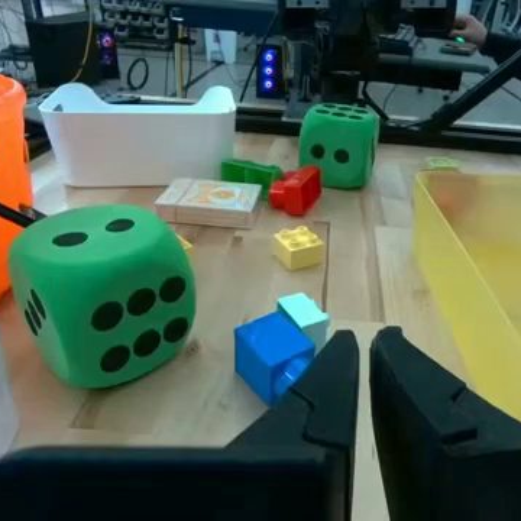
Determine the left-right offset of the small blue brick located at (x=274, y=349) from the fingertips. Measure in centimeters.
3.5 cm left

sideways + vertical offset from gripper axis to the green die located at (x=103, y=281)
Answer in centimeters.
11.8 cm left, 3.2 cm down

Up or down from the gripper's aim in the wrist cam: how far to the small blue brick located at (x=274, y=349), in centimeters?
7.8 cm down

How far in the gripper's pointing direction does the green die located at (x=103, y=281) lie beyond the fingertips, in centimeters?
roughly 11.9 cm

